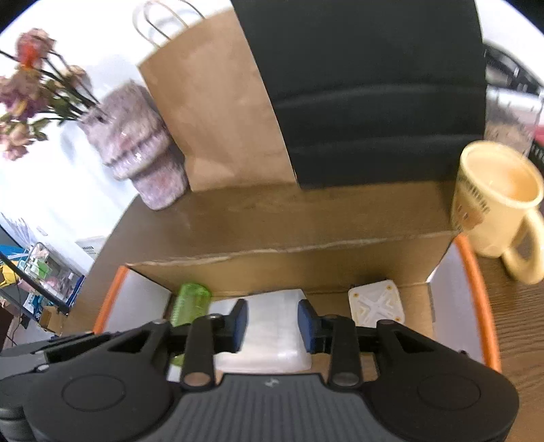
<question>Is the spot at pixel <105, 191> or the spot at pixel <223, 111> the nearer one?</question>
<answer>the spot at pixel <223, 111></answer>
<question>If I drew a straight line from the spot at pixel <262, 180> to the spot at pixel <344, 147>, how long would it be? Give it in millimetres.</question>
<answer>about 140mm</answer>
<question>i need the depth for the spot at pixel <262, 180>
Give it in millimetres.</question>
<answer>about 374mm</answer>
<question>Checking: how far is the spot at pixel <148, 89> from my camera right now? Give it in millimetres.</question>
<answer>about 329mm</answer>
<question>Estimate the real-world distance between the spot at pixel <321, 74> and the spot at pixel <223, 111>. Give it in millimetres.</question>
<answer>about 153mm</answer>
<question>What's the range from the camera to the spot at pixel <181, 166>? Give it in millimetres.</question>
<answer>about 446mm</answer>
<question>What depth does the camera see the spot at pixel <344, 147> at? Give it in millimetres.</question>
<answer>about 279mm</answer>
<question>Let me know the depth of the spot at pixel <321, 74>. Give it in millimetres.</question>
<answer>about 218mm</answer>
